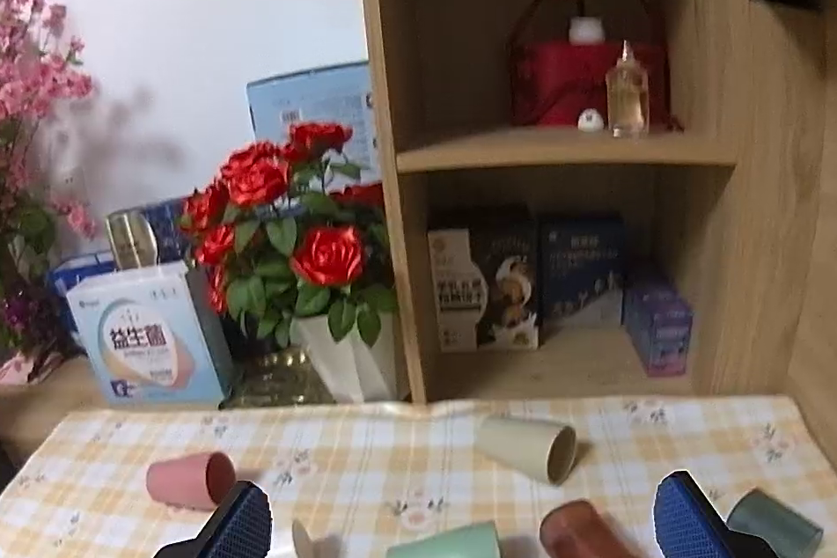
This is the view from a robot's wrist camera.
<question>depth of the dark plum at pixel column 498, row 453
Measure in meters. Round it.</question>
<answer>Not found.</answer>
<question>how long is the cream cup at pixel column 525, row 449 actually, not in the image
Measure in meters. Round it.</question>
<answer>0.13 metres.</answer>
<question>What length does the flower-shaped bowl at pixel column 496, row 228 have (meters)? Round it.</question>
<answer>Flower-shaped bowl not found.</answer>
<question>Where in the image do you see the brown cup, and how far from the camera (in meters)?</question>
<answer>column 590, row 554, 0.44 metres</answer>
